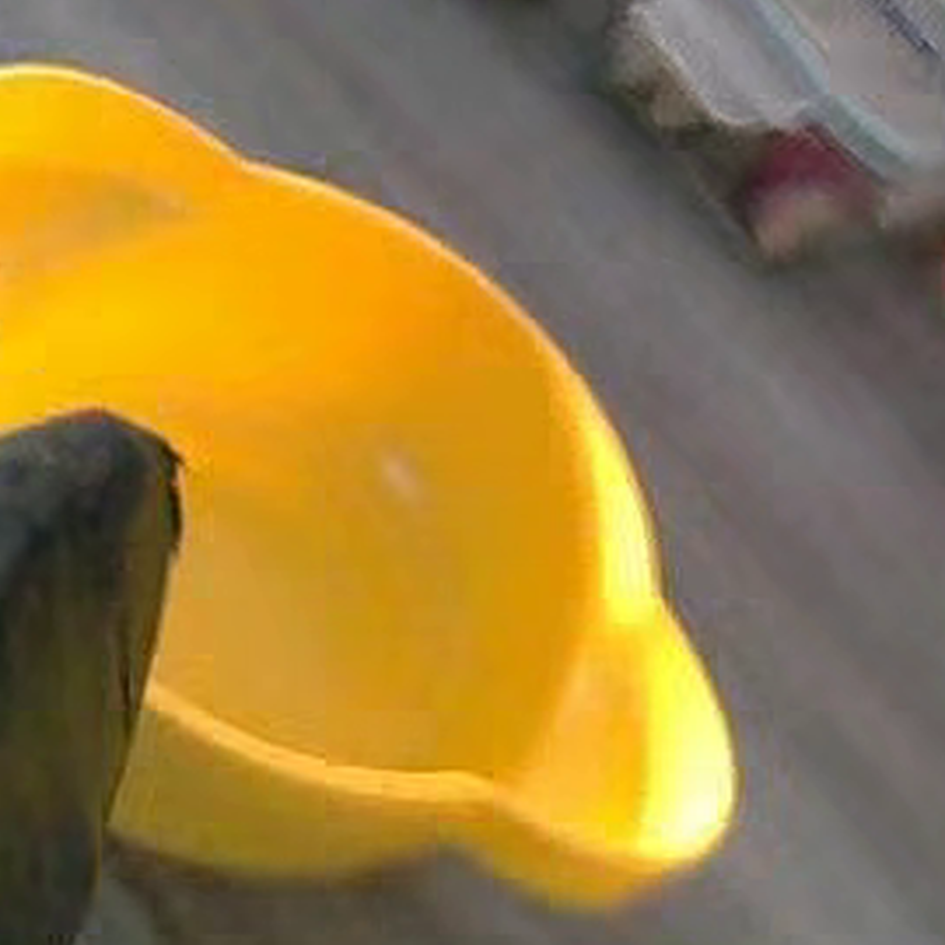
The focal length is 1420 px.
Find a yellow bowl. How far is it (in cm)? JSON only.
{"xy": [306, 502], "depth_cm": 23.5}
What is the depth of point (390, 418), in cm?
23.3
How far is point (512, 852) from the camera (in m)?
0.17
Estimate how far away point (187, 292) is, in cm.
21.6
